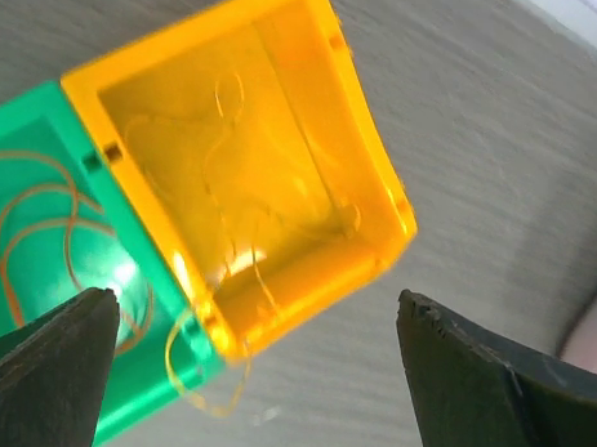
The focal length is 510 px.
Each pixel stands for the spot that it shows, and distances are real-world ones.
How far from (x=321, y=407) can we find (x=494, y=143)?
229 millimetres

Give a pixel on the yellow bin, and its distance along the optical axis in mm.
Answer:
(307, 94), 278 mm

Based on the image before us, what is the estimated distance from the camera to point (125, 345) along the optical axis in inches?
11.81

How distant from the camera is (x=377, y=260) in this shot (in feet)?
1.002

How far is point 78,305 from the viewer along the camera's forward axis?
0.392ft

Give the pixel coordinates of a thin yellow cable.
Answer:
[172,349]

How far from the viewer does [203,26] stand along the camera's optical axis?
0.210m

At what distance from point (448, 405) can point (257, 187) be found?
0.221 m

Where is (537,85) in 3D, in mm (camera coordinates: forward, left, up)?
(376, -171, 99)

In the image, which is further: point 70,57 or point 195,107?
point 195,107

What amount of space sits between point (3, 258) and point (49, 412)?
7.92 inches

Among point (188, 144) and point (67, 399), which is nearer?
point (67, 399)

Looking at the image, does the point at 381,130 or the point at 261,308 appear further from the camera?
the point at 381,130

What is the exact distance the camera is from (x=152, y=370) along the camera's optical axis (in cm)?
28.5

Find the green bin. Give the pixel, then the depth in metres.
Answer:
(145, 390), 0.271 metres

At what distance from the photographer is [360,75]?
32.5 centimetres

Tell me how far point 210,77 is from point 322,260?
0.129 meters

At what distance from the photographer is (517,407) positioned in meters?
0.081

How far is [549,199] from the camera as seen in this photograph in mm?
404

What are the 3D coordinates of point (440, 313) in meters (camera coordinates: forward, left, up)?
(0.119, -0.033, -0.021)
